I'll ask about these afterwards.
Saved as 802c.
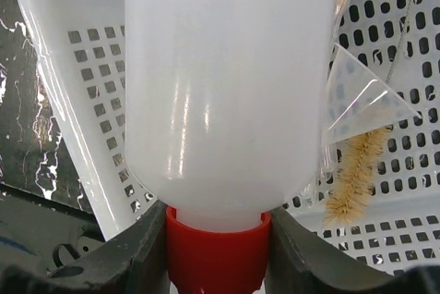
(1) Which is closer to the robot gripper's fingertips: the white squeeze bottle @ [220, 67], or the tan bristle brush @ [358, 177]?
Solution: the white squeeze bottle
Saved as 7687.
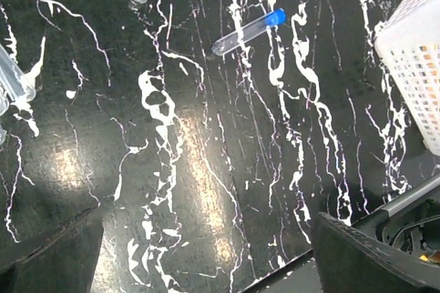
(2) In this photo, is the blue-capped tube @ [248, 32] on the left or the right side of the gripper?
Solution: right
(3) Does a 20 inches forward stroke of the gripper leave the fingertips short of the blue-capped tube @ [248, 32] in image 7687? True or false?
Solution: false
